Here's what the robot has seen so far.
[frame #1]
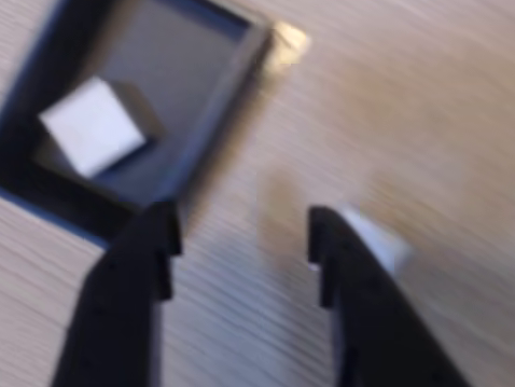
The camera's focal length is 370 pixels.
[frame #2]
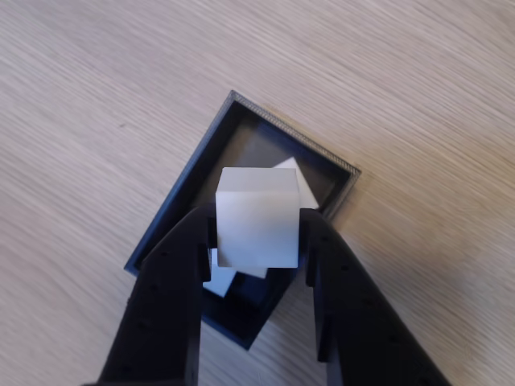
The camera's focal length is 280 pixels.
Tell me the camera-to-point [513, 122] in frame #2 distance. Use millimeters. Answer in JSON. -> {"value_mm": 161}
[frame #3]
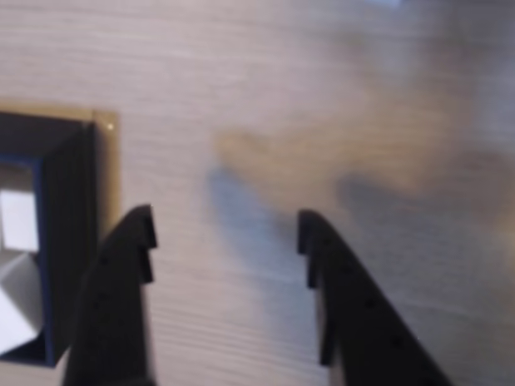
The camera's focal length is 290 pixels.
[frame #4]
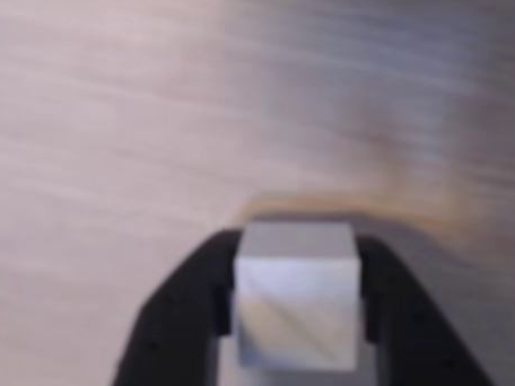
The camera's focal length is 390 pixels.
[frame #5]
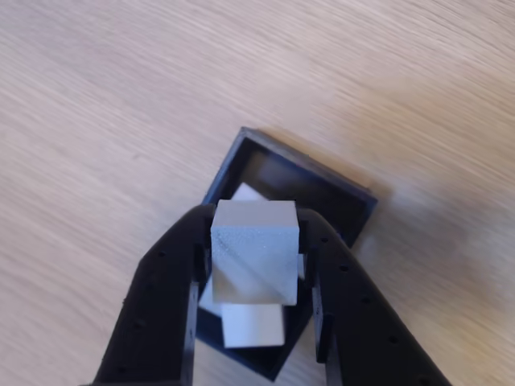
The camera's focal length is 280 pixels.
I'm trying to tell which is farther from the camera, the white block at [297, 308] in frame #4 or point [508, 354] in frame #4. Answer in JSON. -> {"value": "point [508, 354] in frame #4"}
